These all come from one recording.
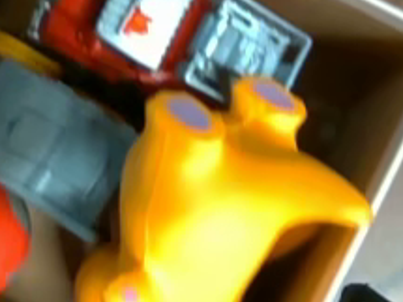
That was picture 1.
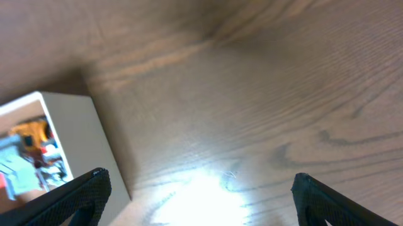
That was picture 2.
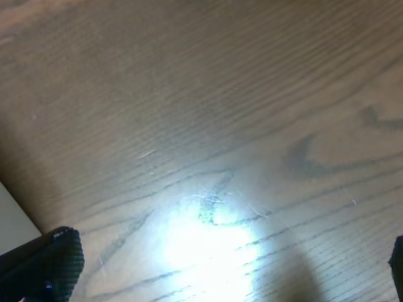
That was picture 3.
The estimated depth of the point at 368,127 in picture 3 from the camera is 278 mm.
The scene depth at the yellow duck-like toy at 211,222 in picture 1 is 192 mm.
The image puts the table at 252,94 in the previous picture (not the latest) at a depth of 315 mm.
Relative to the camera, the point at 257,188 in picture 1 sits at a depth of 194 mm.
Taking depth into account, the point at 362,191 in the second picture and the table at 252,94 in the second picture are 219 mm apart.
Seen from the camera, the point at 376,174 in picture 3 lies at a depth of 287 mm.
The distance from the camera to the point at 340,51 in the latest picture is 266 mm.
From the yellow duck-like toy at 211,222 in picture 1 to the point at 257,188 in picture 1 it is 18 mm.
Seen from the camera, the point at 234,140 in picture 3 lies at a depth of 286 mm.
